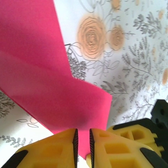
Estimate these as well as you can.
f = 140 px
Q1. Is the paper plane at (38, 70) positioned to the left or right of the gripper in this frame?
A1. left

